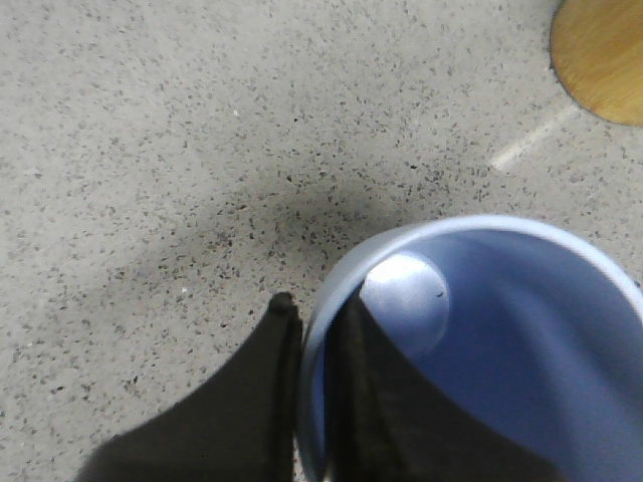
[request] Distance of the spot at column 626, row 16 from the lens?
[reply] Around 19.8 centimetres.
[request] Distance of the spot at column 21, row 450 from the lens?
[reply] Around 22.0 centimetres.
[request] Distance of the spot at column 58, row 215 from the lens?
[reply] Around 23.5 centimetres.
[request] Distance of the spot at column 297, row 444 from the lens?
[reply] Around 10.1 centimetres.
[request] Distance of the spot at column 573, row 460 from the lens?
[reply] Around 12.3 centimetres.
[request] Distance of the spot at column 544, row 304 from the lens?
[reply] Around 13.8 centimetres.
